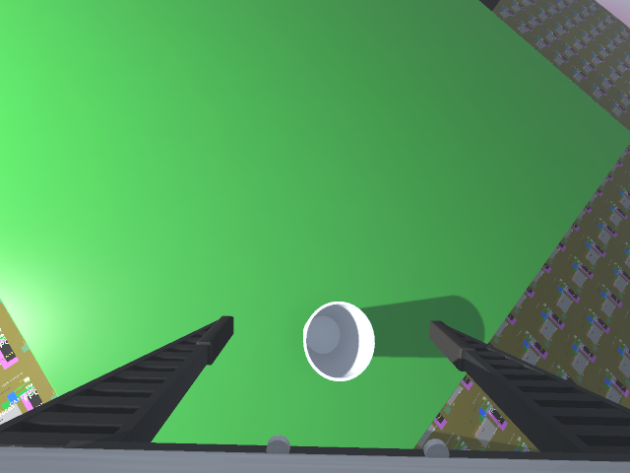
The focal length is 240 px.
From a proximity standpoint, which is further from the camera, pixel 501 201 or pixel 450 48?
pixel 450 48

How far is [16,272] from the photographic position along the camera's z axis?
302mm

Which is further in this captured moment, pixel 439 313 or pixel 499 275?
pixel 499 275

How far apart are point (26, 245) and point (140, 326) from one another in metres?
0.182

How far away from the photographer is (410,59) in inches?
22.51

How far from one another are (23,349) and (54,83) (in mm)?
986

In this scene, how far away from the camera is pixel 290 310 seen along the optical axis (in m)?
0.347

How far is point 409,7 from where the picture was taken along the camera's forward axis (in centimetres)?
63.8

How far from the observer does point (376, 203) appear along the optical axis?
43.0 cm

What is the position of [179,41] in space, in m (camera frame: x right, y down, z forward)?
(-0.257, -0.370, 0.463)

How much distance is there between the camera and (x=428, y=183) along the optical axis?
465mm

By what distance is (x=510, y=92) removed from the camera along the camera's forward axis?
60.2 centimetres

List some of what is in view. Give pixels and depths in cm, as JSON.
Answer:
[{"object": "cup", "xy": [339, 341], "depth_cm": 34.1}]

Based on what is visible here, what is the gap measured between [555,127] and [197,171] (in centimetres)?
81.3

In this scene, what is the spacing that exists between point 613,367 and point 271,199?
1.953 meters

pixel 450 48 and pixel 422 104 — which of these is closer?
pixel 422 104

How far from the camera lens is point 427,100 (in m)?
0.538

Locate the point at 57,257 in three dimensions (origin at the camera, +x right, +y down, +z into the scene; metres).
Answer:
(-0.333, 0.027, 0.315)
